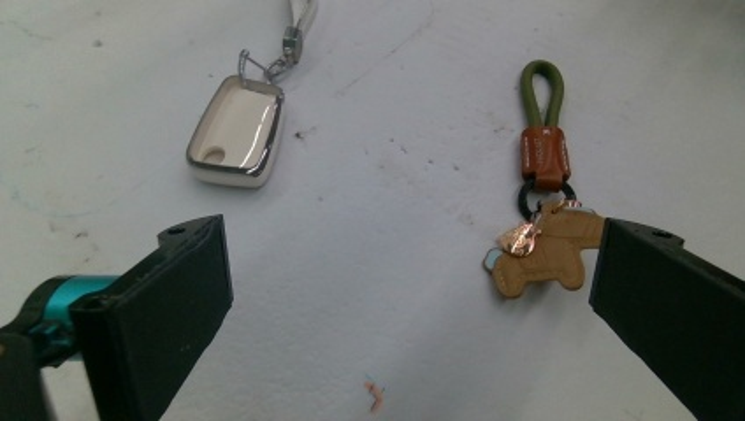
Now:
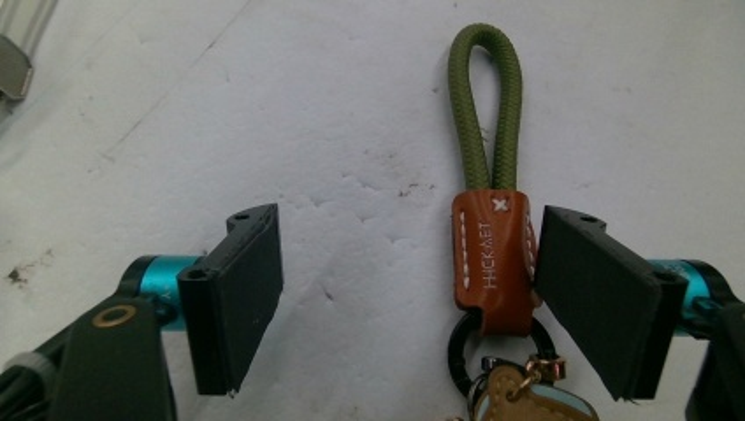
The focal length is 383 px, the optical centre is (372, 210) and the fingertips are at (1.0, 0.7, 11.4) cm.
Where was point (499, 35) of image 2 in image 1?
[551, 66]
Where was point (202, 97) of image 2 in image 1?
[388, 74]
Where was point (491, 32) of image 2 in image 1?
[546, 65]
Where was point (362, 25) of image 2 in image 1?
[475, 53]
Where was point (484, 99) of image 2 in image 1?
[541, 96]
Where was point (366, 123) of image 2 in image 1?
[477, 98]
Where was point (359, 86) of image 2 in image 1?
[473, 81]
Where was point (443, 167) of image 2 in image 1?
[517, 122]
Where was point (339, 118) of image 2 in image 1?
[463, 93]
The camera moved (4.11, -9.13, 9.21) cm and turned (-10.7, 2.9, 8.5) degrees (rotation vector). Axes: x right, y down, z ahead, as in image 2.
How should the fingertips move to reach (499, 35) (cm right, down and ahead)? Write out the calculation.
Match in image 1: (551, 66)
Lens distortion: small
Without the rotation = (551, 66) rotated by (10.7, -2.9, -8.5) degrees = (514, -45)
Shift in y = -45 - 35 = -80 px
Pixels from centre = -45 - 210 = -255 px
Depth = (focal length * move down - pixels from centre * move ahead) / shift = (383 * (-9.13) - (-255) * 9.21) / (-80) = (-3496.79 - (-2348.55)) / (-80) = -1148.24 / (-80) = 14.4 cm
Right of the camera = (x - centre x) * depth / focal length = (499 - 372) * 14.4 / 383 = 4.8 cm
Down from the camera = (y - centre y) * depth / focal length = (35 - 210) * 14.4 / 383 = -6.6 cm
From the fingertips = (right, down, depth) - fingertips = (4.8, -6.6, 14.4) - (1.0, 0.7, 11.4) = (3.8, -7.3, 3.0) cm
If I closed now, would that point be between the fingertips? no
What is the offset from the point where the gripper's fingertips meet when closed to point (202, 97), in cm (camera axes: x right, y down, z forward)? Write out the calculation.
Match in image 1: (388, 74)
Lens distortion: small
Without the rotation = (388, 74) rotated by (10.7, -2.9, -8.5) degrees = (341, -13)
Shift in x = 341 - 202 = 139 px
Pixels from centre = 341 - 372 = -31 px
Depth = (focal length * move right - pixels from centre * move ahead) / shift = (383 * 4.11 - (-31) * 9.21) / 139 = (1574.13 - (-285.51)) / 139 = 1859.64 / 139 = 13.4 cm
Right of the camera = (x - centre x) * depth / focal length = (202 - 372) * 13.4 / 383 = -5.9 cm
Down from the camera = (y - centre y) * depth / focal length = (97 - 210) * 13.4 / 383 = -4.0 cm
From the fingertips = (right, down, depth) - fingertips = (-5.9, -4.0, 13.4) - (1.0, 0.7, 11.4) = (-6.9, -4.7, 2.0) cm
If I closed now, would that point be between the fingertips? no
